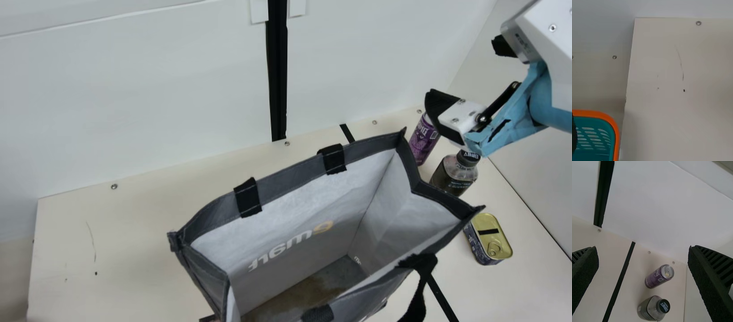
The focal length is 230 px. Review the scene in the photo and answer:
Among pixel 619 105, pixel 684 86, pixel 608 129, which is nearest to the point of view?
pixel 608 129

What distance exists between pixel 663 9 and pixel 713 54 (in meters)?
0.178

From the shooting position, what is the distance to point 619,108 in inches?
25.72

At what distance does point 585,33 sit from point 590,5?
109 mm

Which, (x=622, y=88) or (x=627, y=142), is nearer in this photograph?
(x=627, y=142)

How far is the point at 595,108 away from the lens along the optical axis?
0.660m

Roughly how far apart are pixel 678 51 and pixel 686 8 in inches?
4.74

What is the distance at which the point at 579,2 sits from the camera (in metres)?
0.606

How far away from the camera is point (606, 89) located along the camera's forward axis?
0.691m

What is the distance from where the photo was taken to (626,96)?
50.7cm

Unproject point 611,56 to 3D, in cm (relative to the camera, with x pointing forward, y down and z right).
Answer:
(75.4, -7.6, -13.0)

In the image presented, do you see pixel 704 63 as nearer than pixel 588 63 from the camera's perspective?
Yes

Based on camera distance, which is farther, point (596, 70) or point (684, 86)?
point (596, 70)

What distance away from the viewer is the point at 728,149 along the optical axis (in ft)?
1.401

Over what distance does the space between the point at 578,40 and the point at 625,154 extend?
0.430m

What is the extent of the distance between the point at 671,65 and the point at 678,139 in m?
0.181

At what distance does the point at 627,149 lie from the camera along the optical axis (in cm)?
44.3

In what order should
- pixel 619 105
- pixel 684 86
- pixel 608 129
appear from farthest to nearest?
pixel 619 105 > pixel 684 86 > pixel 608 129

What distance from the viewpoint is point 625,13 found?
62.6cm

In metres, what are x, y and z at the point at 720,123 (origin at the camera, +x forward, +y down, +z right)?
(0.457, 0.088, 0.140)

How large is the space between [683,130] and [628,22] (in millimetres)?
351

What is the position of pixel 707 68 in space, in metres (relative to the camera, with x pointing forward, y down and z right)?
(0.531, -0.029, 0.130)

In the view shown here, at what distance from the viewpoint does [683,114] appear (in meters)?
0.473
